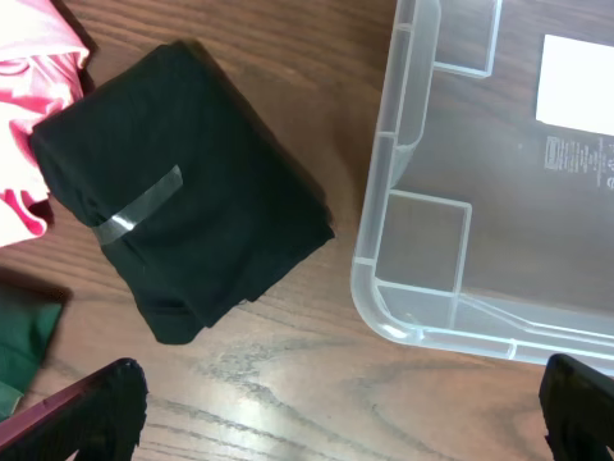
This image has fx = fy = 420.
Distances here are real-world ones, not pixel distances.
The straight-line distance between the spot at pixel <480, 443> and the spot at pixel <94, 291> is 307 mm.
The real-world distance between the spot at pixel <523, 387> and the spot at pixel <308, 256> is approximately 191 mm.
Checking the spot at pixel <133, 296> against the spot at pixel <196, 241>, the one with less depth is the spot at pixel <196, 241>.
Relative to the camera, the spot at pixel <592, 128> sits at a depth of 314 mm.
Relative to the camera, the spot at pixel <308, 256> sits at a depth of 311 mm.
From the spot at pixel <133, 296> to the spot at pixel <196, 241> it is 83 mm.
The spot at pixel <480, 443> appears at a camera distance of 301 mm.
